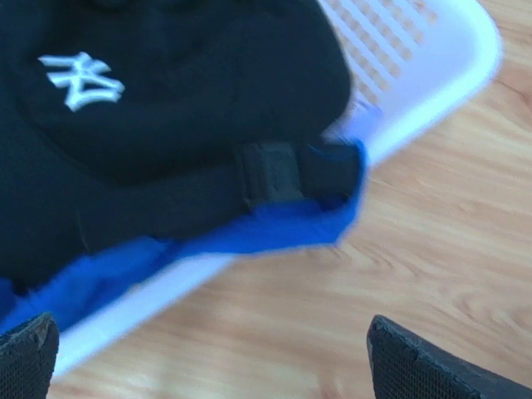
**Which side of the blue hat at (52,289) do I put my fingers on to slide it closer to the gripper, right or left, in the camera view?**
Left

**Facing the same way as the lens, would the white NY logo at (82,79) be off to your left or right?**
Left

